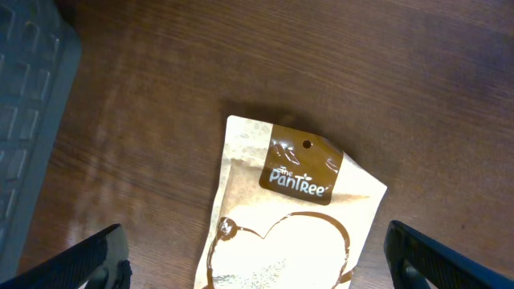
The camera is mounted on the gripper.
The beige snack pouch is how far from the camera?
247 millimetres
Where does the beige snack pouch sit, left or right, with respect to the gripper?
right
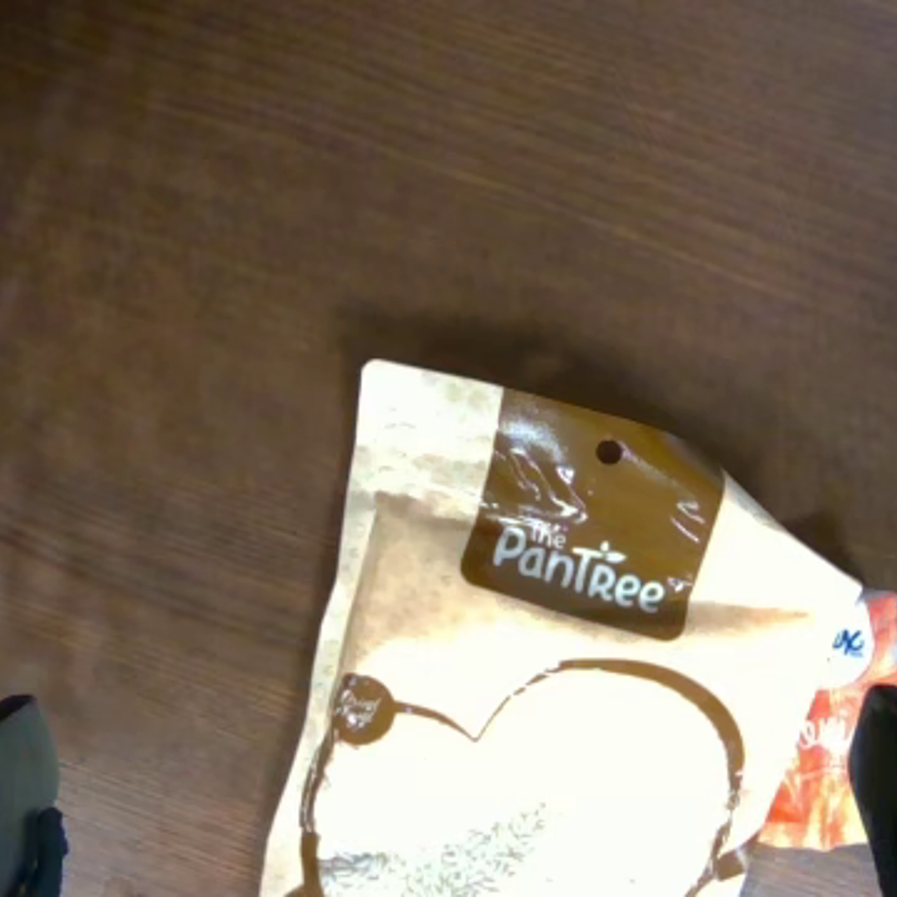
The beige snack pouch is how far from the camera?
246 millimetres
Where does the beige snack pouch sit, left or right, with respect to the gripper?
right
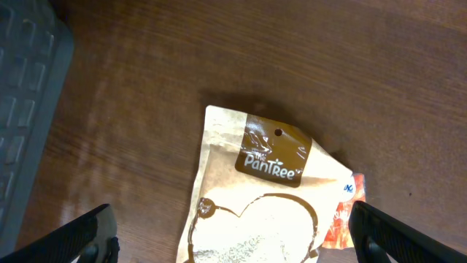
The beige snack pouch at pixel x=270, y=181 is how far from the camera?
245 millimetres
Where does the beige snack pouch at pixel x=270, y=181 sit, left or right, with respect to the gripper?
right
